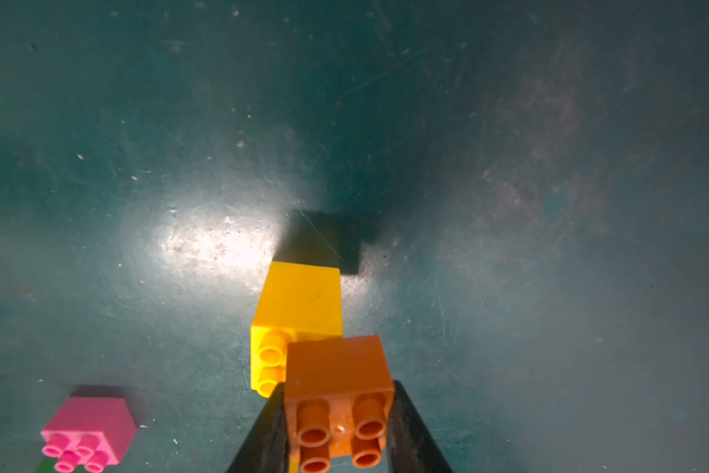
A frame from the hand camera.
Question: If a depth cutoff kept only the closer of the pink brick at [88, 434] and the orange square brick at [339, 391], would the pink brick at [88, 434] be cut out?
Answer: yes

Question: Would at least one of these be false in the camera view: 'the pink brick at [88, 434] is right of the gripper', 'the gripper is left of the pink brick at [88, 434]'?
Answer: yes

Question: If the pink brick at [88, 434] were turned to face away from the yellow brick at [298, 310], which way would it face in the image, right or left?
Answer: left

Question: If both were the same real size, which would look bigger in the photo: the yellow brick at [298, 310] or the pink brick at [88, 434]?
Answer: the yellow brick

